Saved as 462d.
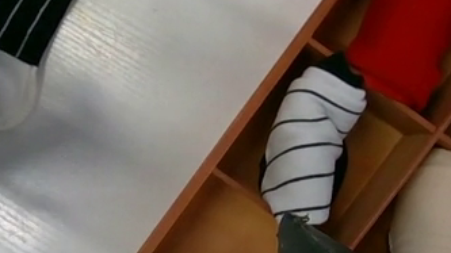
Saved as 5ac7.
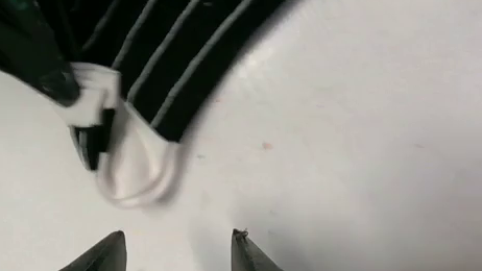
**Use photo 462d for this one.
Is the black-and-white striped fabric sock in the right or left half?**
right

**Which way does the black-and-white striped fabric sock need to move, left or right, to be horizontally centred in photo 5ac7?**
right

